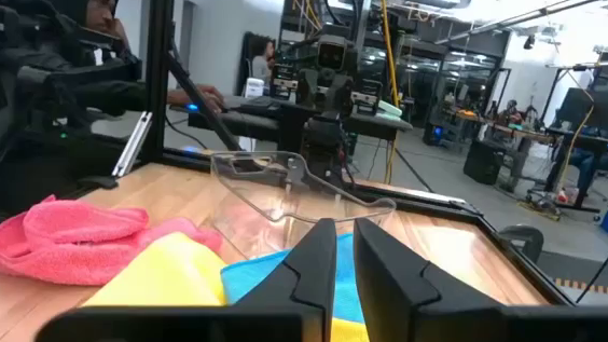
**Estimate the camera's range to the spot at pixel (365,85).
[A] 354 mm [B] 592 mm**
B

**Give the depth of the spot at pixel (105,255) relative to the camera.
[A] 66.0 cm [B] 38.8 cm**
B

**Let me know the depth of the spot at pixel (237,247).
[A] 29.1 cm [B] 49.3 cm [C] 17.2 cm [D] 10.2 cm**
B

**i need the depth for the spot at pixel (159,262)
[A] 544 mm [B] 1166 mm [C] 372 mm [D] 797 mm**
C

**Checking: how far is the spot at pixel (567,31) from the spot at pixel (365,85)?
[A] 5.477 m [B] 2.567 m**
A

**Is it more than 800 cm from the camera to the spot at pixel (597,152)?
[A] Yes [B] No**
B

